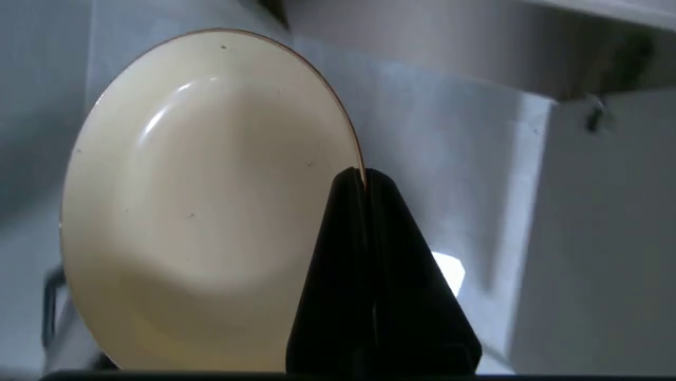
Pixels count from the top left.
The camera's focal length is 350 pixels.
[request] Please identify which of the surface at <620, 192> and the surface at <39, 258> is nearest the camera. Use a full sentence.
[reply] In the depth comparison of the surface at <620, 192> and the surface at <39, 258>, the closer one is the surface at <620, 192>.
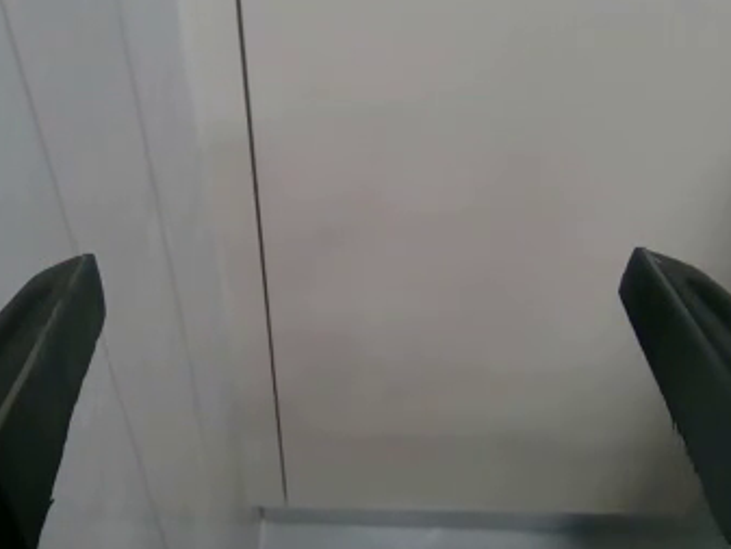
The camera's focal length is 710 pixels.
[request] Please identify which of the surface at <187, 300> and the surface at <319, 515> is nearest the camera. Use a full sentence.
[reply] In the depth comparison of the surface at <187, 300> and the surface at <319, 515>, the closer one is the surface at <187, 300>.
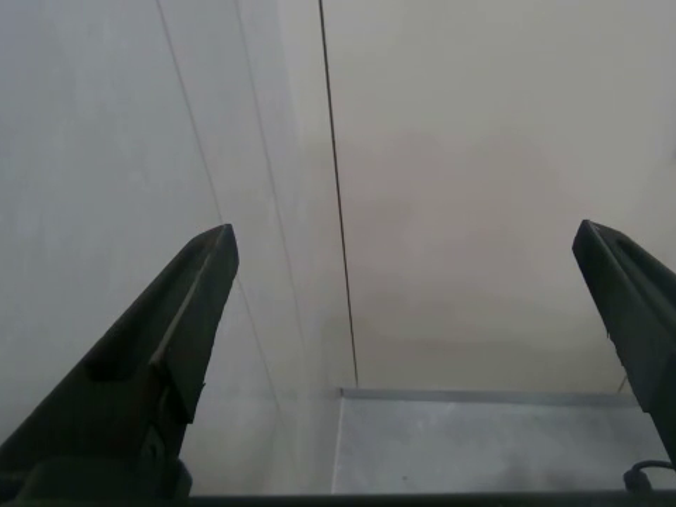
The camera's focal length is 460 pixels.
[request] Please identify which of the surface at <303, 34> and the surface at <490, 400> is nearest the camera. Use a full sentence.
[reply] In the depth comparison of the surface at <303, 34> and the surface at <490, 400>, the closer one is the surface at <303, 34>.
